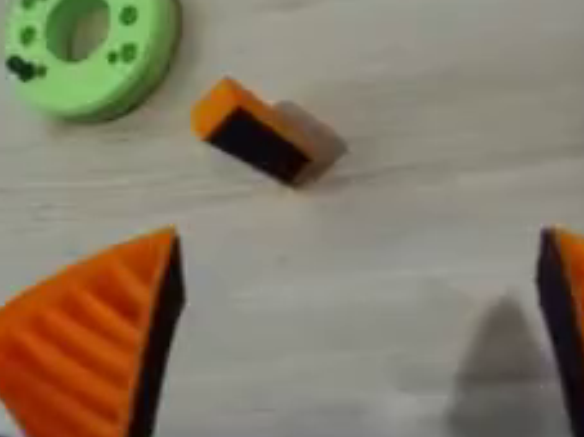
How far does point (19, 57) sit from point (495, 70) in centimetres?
23.0

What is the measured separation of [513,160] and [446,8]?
77 millimetres

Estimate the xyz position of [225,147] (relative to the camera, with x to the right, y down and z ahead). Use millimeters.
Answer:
(-25, -27, 363)

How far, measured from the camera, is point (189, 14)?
467 mm

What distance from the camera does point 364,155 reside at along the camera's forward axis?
0.42 m

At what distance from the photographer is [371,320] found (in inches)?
15.96

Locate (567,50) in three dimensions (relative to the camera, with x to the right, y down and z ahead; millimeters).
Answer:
(118, -72, 394)

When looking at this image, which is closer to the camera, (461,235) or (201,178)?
(461,235)

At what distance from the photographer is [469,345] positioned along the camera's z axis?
38.8 cm

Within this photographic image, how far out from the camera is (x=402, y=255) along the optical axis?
0.41 m

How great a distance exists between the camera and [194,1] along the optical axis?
46.7 centimetres

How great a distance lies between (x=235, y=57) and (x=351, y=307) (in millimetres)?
135

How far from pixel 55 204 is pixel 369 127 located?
16.6cm

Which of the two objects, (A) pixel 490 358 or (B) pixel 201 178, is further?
(B) pixel 201 178

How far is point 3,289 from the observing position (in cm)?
47.9

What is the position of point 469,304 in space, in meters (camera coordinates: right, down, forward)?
(0.075, 0.036, 0.391)

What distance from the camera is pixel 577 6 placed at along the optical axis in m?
0.40

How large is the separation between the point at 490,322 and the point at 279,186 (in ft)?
0.38

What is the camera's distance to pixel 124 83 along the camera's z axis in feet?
1.48

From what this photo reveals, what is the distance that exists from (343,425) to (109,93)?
0.19 metres
